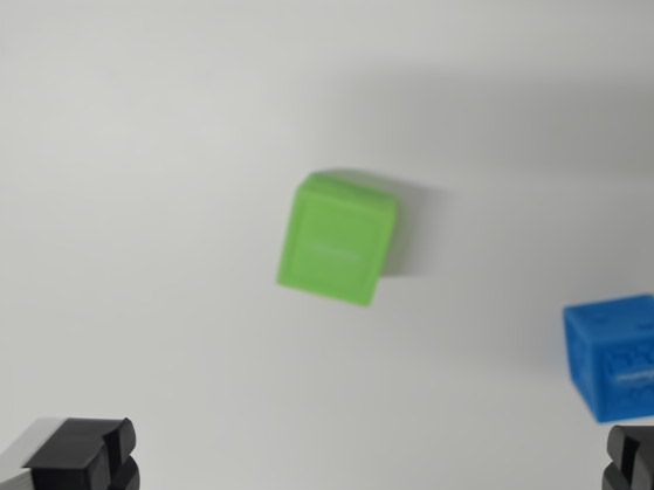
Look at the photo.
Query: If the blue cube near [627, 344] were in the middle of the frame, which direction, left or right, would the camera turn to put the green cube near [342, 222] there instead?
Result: left
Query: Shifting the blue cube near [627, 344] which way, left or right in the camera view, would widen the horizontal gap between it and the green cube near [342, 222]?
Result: right
